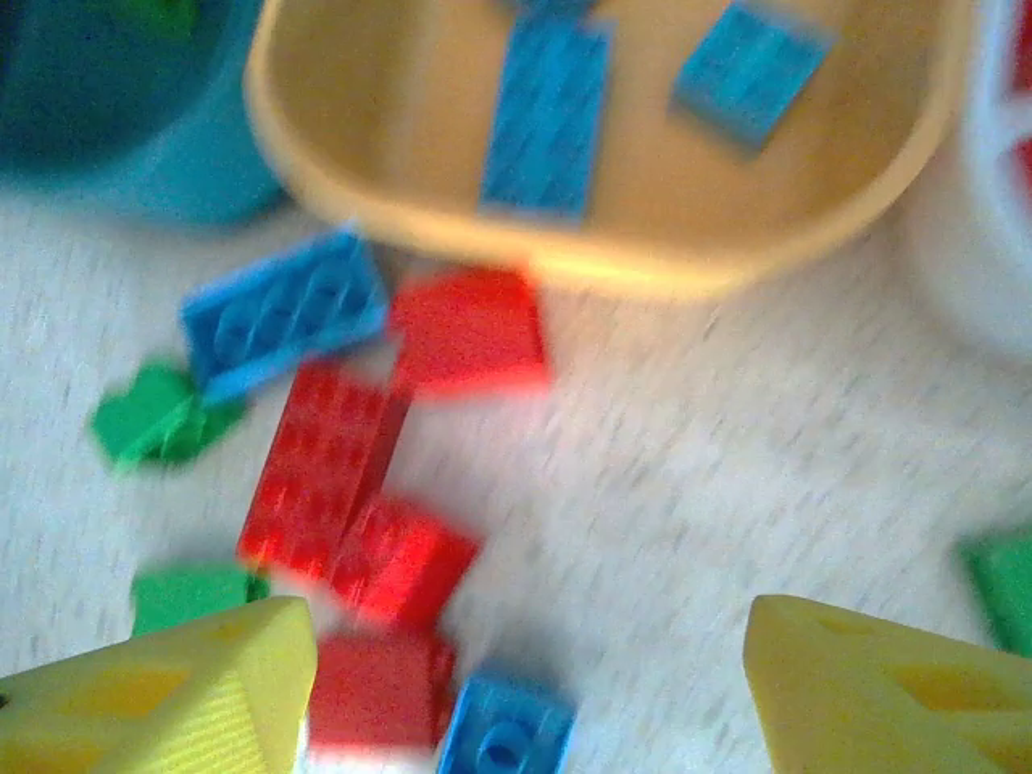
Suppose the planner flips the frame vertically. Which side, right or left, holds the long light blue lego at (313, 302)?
left
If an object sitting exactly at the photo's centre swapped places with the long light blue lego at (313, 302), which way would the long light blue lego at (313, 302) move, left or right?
right
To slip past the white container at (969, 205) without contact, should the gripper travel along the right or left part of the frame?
left
